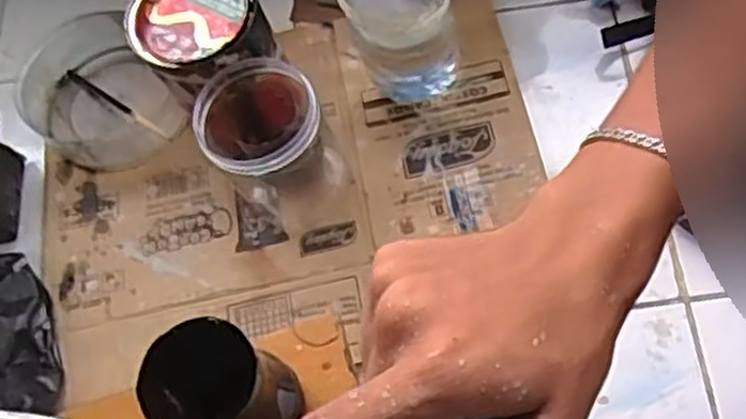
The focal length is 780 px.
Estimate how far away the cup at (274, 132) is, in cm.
61.5
